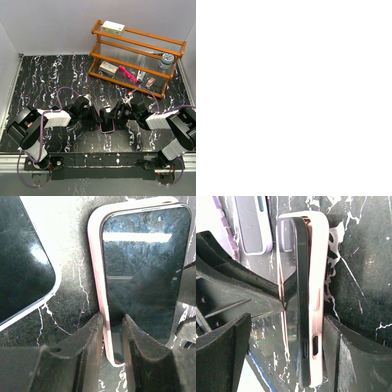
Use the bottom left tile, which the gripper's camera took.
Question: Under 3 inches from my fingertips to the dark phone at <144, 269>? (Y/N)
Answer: Y.

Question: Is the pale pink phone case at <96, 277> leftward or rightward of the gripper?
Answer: Left.

